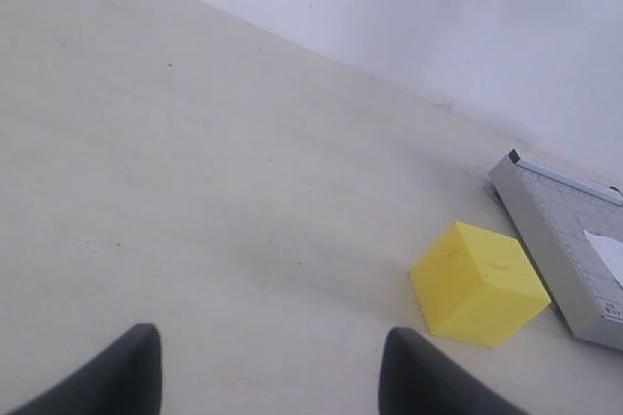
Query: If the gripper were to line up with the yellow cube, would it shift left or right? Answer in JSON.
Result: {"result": "right"}
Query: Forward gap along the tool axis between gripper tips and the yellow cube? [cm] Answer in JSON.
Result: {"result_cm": 21.4}
